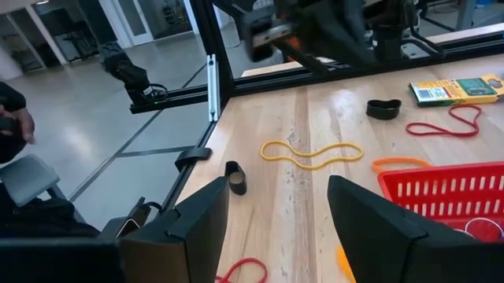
Operator: To center the red basket @ (453,193) on the gripper's axis, what sideways and vertical motion is required?
Robot: right by 16.8 cm, down by 6.6 cm
Operator: From the tips of the fingers, how far forward along the approach axis is the yellow coil keychain @ (272,158)?
Robot: 25.1 cm
Operator: depth from camera for the red basket @ (453,193)
Robot: 22.5 cm
